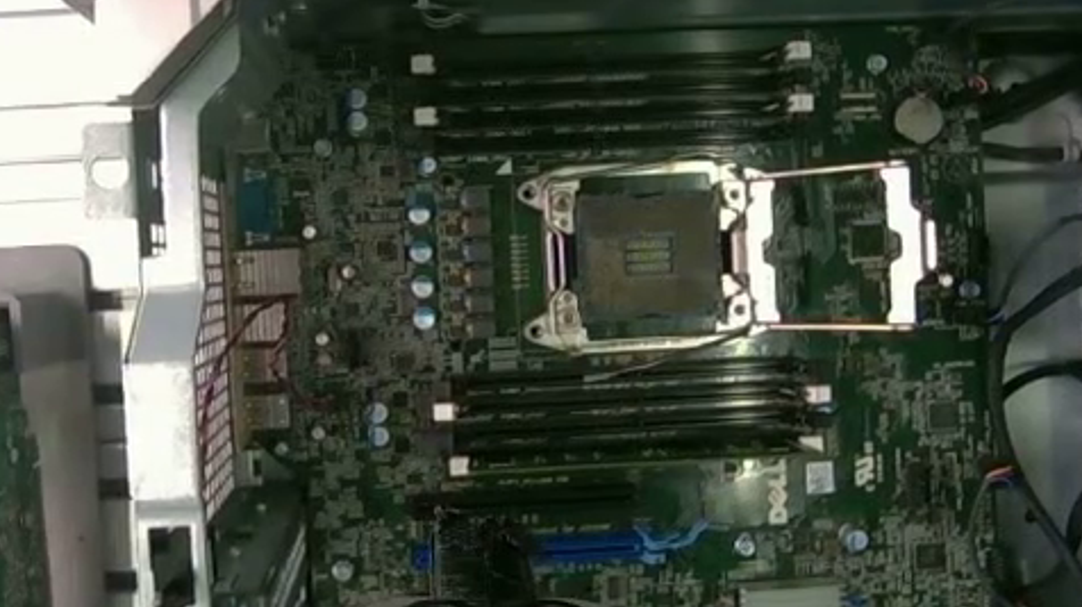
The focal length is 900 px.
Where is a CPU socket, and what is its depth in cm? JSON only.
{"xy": [655, 262], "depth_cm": 36.2}
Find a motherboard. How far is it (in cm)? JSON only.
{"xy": [619, 333], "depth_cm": 36.2}
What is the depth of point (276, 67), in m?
0.299
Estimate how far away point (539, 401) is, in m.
0.361
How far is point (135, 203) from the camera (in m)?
0.225
